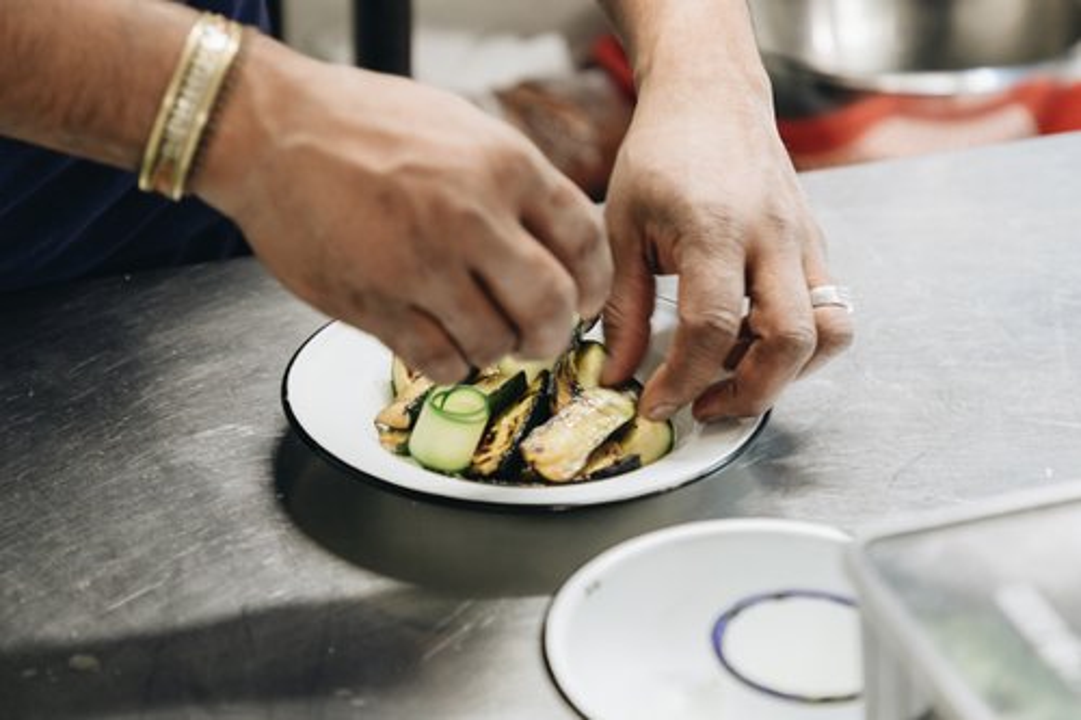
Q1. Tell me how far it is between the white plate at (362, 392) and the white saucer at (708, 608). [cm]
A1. The distance is about 22.9 centimeters.

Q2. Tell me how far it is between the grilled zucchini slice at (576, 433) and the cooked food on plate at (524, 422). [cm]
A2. The distance is about 3.4 centimeters.

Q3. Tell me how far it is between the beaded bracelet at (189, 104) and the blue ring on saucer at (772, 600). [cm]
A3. The distance is about 29.5 centimeters.

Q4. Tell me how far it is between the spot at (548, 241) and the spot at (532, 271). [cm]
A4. The distance is about 2.3 centimeters.

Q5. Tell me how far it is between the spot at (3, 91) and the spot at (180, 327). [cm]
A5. The distance is about 30.4 centimeters.

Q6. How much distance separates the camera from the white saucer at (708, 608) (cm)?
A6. Roughly 92.5 centimeters from the viewpoint.

